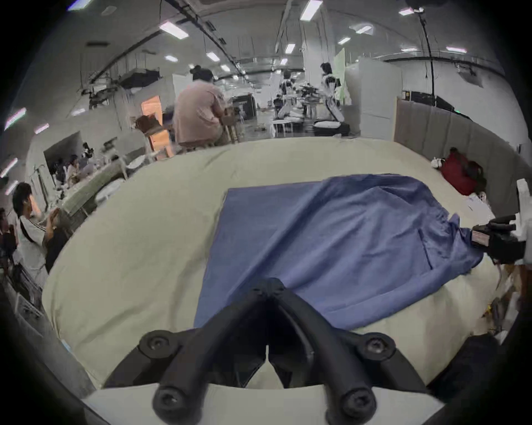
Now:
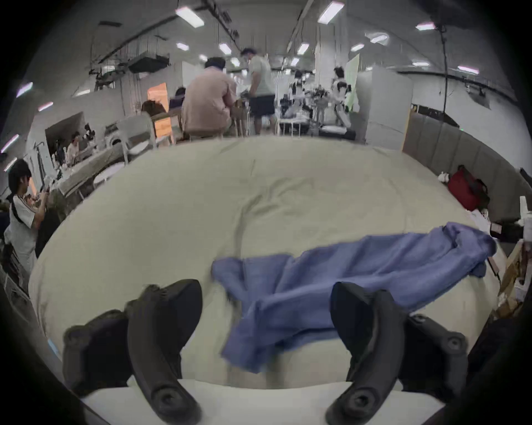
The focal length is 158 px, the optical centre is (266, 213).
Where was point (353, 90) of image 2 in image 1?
[343, 83]
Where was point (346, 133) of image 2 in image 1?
[339, 127]
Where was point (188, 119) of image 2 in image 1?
[179, 132]
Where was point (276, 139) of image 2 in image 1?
[264, 143]
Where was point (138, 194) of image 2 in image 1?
[135, 209]
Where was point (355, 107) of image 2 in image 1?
[347, 100]
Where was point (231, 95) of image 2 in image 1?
[219, 104]
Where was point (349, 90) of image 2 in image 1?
[338, 85]
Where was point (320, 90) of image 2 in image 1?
[309, 88]
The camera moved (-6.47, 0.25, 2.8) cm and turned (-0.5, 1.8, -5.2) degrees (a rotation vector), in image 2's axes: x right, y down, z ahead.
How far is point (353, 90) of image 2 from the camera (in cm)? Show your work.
Match in image 1: (343, 83)
Lens distortion: too large to triangulate
Depth by eye: about 240.5 cm
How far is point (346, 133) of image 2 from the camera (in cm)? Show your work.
Match in image 1: (339, 127)
Lens distortion: too large to triangulate
Depth by eye: about 238.9 cm
